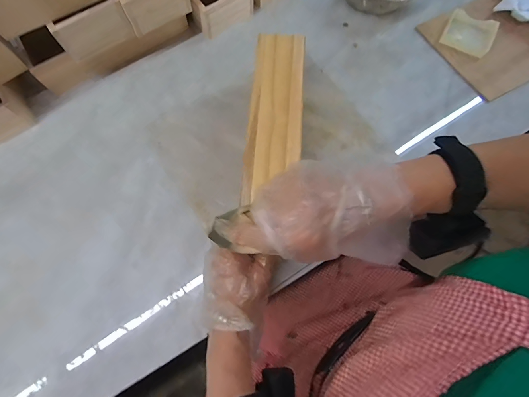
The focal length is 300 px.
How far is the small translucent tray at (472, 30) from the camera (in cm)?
52.5
